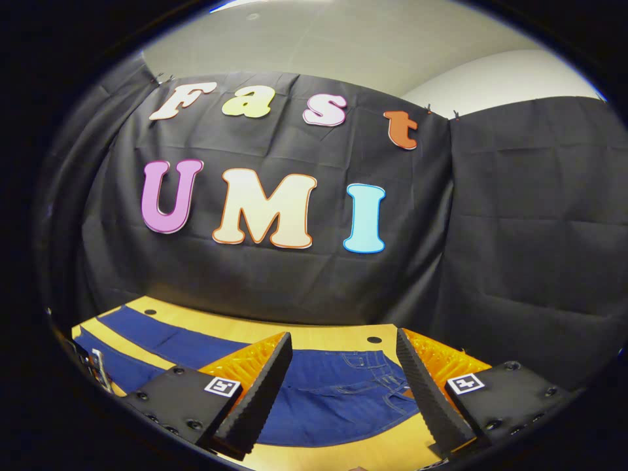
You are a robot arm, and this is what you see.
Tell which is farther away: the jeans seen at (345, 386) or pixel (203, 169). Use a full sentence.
For the jeans seen at (345, 386) versus pixel (203, 169), the deeper object is pixel (203, 169).
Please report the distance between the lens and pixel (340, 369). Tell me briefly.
Pixel (340, 369) has a depth from the camera of 45 centimeters.
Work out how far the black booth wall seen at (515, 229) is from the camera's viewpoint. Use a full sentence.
In this image, the depth of the black booth wall seen at (515, 229) is roughly 55 centimeters.
